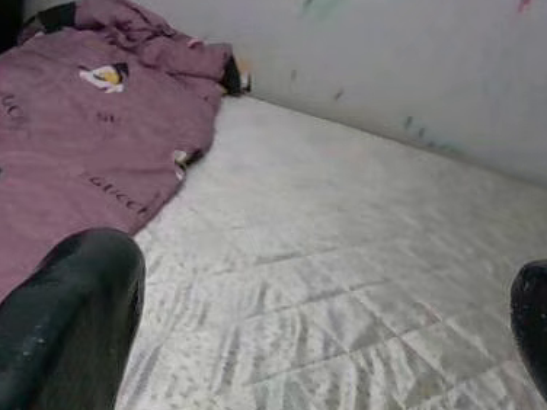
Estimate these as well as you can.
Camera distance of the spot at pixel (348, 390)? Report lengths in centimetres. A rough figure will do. The camera is 62 cm from the spot at pixel (348, 390).
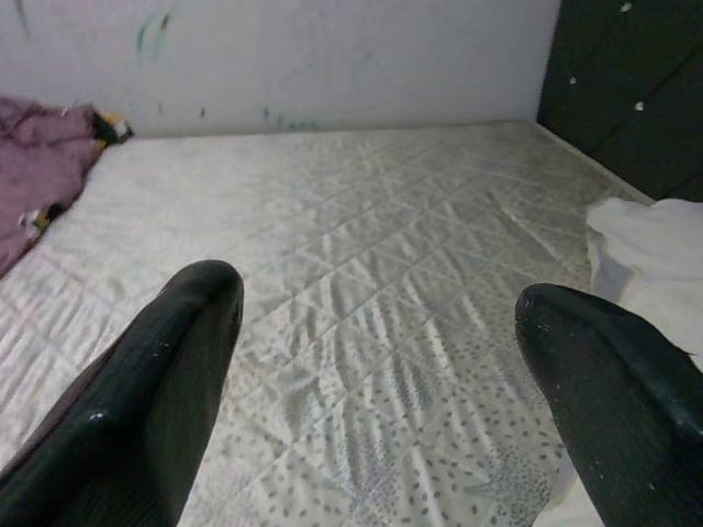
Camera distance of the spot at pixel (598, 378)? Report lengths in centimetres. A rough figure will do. The camera is 7 cm from the spot at pixel (598, 378).
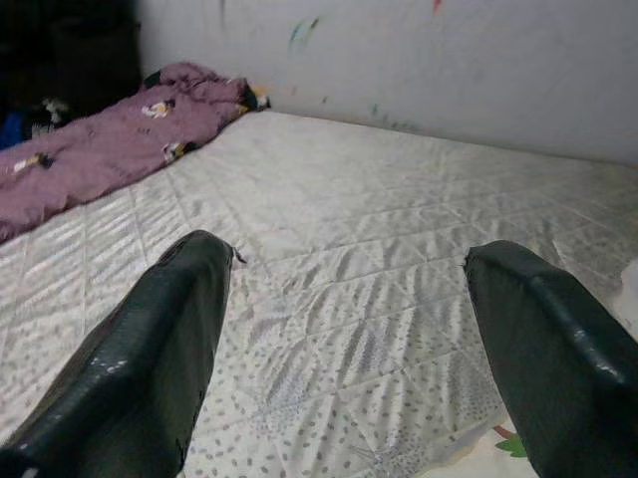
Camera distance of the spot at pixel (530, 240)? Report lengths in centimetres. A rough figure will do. The camera is 81 cm from the spot at pixel (530, 240).
